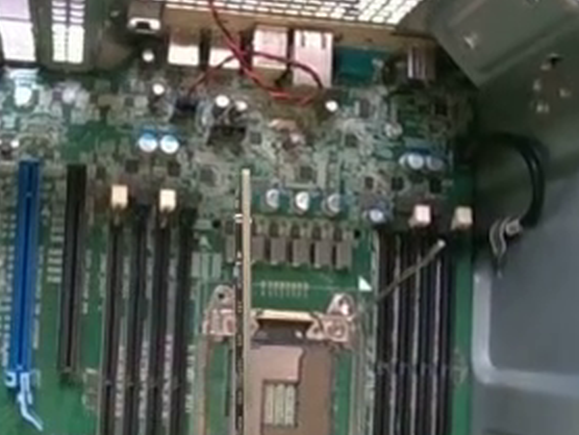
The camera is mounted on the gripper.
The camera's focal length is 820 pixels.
**Question:** Looking at this photo, what's the depth of the spot at pixel (519, 21), in centimeters? Just the number.
**Answer:** 30.8

**Question:** Tell me the distance from the viewpoint to the spot at pixel (265, 90). (in centimeters) Just the number.
**Answer:** 38.5

**Question:** What's the range from the camera to the spot at pixel (509, 369), in centimeters? Just the number.
**Answer:** 36.8

**Question:** How far off is the spot at pixel (375, 5) from whoever took this picture, in centimeters? Just the number.
**Answer:** 34.4

**Question:** At what distance from the camera does the spot at pixel (217, 421) appear, in centimeters? Just the number.
**Answer:** 35.6

**Question:** Let me know the depth of the spot at pixel (311, 171). (in centimeters) Just the number.
**Answer:** 38.5

**Question:** Camera distance of the spot at pixel (344, 78), in centimeters? Just the number.
**Answer:** 39.5

**Question:** How far is the spot at pixel (375, 5) from the spot at pixel (311, 171), in centimeters? Just the number.
**Answer:** 7.9

